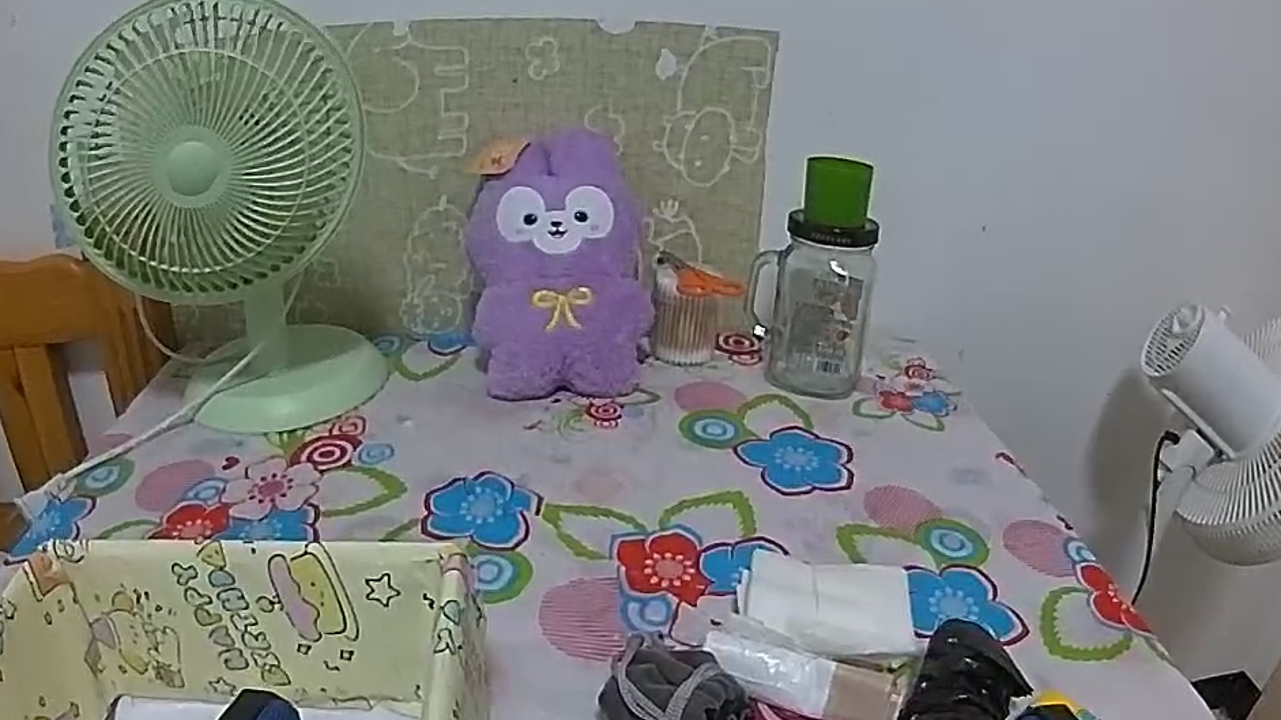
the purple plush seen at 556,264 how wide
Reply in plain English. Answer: Just about 130 millimetres.
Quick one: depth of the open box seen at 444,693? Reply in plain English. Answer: Close to 253 millimetres.
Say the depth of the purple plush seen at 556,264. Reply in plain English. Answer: Around 620 millimetres.
